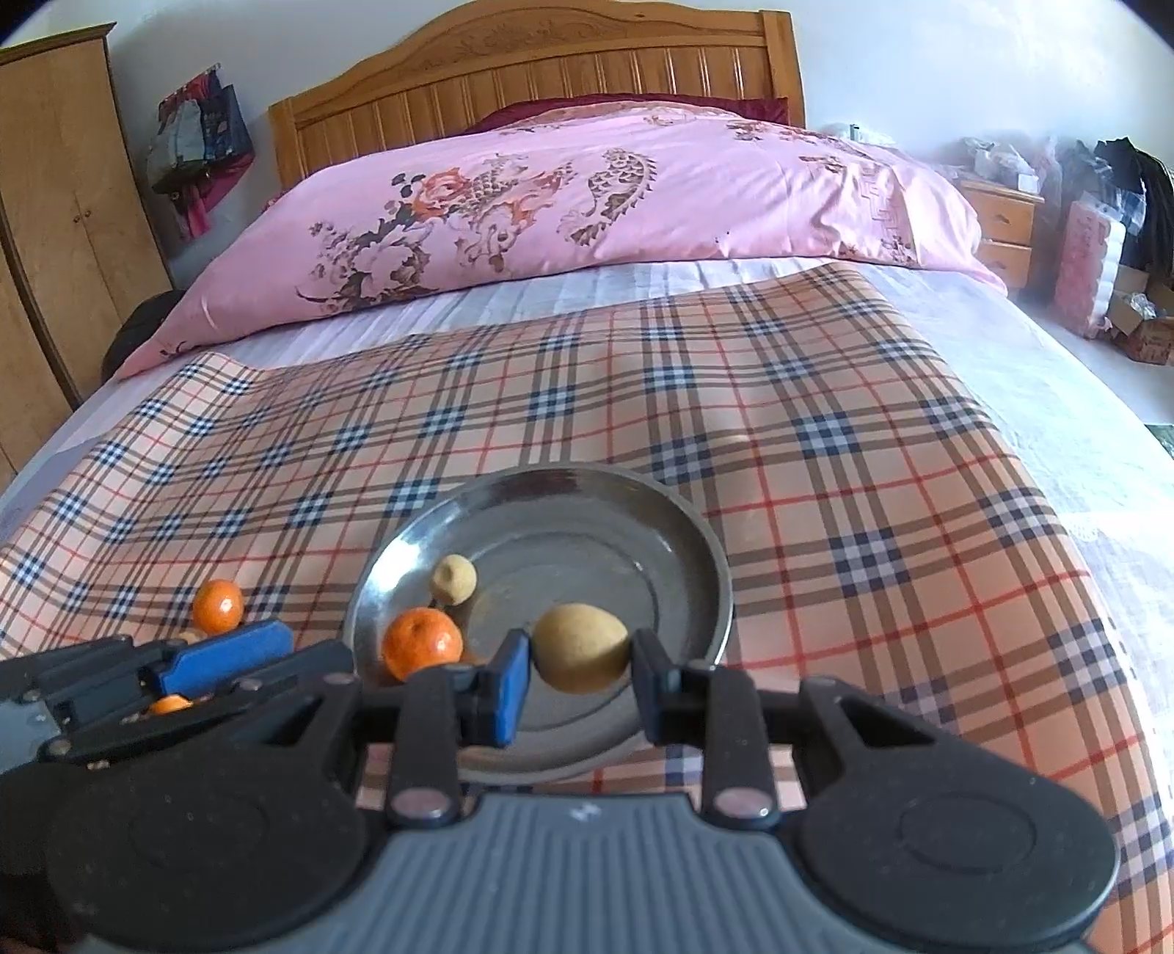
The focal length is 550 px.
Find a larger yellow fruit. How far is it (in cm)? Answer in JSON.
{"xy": [580, 648], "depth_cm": 13.3}
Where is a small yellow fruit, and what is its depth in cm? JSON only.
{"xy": [453, 578], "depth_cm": 30.6}
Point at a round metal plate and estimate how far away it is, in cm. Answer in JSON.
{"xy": [683, 544], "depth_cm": 30.7}
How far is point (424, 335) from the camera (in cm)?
65.9
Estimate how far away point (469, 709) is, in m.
0.093
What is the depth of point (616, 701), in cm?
25.8
